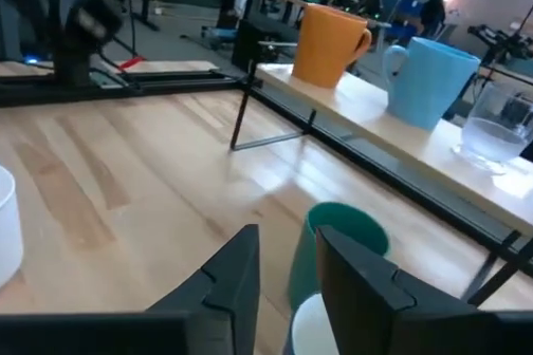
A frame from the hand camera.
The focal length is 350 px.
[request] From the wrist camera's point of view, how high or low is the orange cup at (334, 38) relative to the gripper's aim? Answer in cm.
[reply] up by 7.1 centimeters
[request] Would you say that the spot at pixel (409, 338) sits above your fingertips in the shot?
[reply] no
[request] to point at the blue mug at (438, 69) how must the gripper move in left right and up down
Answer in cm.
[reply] right by 20.1 centimeters / up by 3.5 centimeters
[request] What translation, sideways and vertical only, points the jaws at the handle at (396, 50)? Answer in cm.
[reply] right by 15.7 centimeters / up by 5.7 centimeters
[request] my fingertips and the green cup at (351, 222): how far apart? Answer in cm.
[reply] 24.6 centimeters
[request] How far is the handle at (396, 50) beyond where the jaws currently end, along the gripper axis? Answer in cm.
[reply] 37.3 centimeters
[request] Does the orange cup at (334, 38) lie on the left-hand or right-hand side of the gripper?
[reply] right
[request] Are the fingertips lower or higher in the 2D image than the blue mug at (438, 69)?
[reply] lower
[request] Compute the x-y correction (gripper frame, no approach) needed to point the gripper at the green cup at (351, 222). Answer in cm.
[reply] right by 7.6 centimeters / down by 10.4 centimeters
